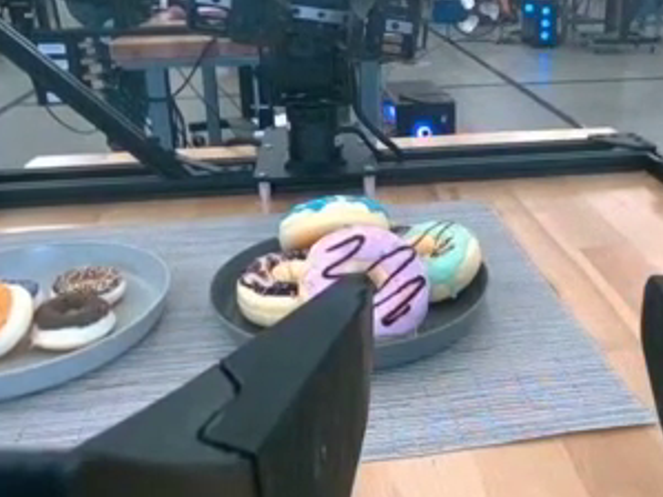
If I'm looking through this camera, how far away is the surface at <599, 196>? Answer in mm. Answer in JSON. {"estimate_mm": 696}
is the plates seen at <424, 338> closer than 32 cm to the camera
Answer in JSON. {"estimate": false}
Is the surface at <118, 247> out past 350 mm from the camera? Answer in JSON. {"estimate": true}
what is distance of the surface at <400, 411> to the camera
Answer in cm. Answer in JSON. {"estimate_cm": 40.7}
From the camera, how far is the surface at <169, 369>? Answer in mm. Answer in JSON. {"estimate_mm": 463}
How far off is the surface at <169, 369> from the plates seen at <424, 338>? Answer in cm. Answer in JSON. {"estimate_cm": 15.7}
